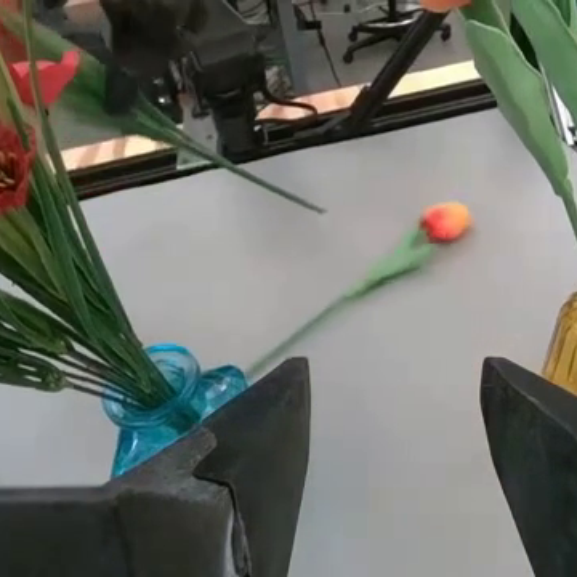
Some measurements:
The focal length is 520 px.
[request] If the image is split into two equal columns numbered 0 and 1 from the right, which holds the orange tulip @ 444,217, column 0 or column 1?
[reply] column 0
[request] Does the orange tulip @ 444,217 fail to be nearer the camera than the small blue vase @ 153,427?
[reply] yes
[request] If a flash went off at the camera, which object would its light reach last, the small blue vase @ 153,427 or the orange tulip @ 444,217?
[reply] the orange tulip
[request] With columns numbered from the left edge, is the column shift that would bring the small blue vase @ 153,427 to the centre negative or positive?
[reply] positive
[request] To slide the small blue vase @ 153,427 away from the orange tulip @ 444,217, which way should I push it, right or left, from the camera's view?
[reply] left
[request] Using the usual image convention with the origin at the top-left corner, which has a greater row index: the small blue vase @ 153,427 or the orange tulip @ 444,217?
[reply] the small blue vase
